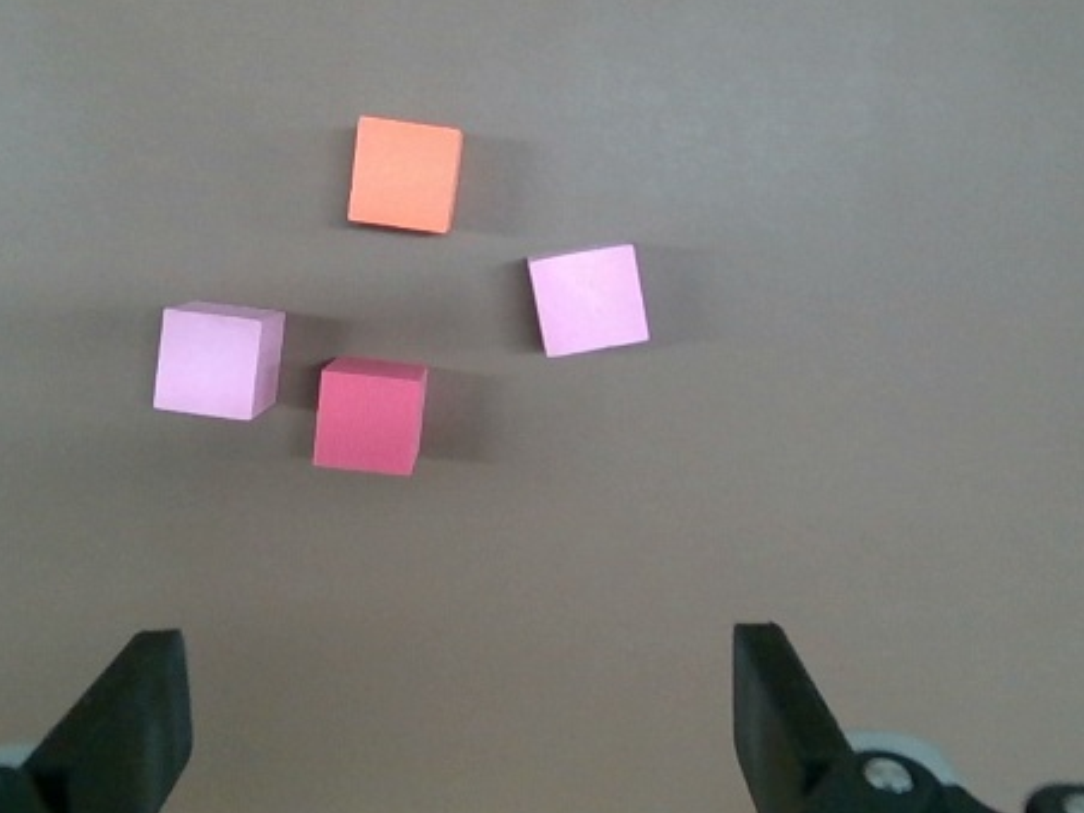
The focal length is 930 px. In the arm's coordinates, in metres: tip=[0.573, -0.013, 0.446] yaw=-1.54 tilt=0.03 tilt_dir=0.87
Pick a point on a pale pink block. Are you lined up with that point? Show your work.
Pale pink block: at (591, 303)
Going straight down, the gripper lands at: (517, 325)
Gap right in the picture ≈ 0.045 m
Gap up in the picture ≈ 0.021 m
Picture right, in the arm's axes = (cos(yaw), sin(yaw)) = (cos(-1.54), sin(-1.54)) = (0.031, -1.000)
Picture up, in the arm's axes = (-sin(yaw), cos(yaw)) = (1.000, 0.031)
Move = gap right × picture right + gap up × picture up = 0.045 × (0.031, -1.000) + 0.021 × (1.000, 0.031) = (0.022, -0.044) m
New position = tip + move = (0.573, -0.013) + (0.022, -0.044) = (0.595, -0.057) m
Length of the move = √(0.022² + (-0.044)²) = 0.049 m
Lined up (within 0.02 m)? 0.049 ≥ 0.02, so no
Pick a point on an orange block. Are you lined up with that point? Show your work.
Orange block: at (404, 159)
Going straight down, the gripper lands at: (517, 325)
Gap right in the picture ≈ -0.064 m
Gap up in the picture ≈ 0.107 m
Picture right, in the arm's axes = (cos(yaw), sin(yaw)) = (cos(-1.54), sin(-1.54)) = (0.031, -1.000)
Picture up, in the arm's axes = (-sin(yaw), cos(yaw)) = (1.000, 0.031)
Move = gap right × picture right + gap up × picture up = -0.064 × (0.031, -1.000) + 0.107 × (1.000, 0.031) = (0.105, 0.067) m
New position = tip + move = (0.573, -0.013) + (0.105, 0.067) = (0.678, 0.054) m
Length of the move = √(0.105² + 0.067²) = 0.125 m
Lined up (within 0.02 m)? 0.125 ≥ 0.02, so no
